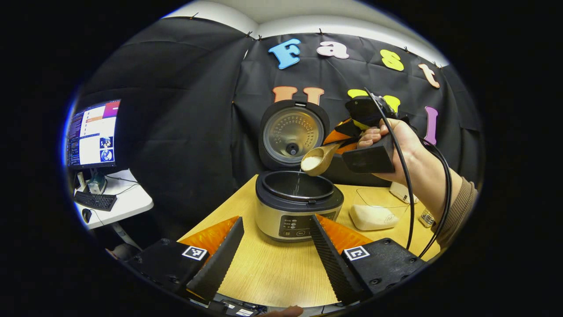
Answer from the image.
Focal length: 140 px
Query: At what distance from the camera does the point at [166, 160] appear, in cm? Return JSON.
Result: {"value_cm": 58.8}
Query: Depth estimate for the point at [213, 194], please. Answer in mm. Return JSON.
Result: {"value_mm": 834}
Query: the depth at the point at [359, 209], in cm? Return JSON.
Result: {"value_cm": 38.4}
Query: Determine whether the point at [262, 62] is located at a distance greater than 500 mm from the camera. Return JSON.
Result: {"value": true}
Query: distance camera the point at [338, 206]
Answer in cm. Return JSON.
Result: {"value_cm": 24.8}
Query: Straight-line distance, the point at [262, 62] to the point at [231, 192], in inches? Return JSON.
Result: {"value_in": 43.8}
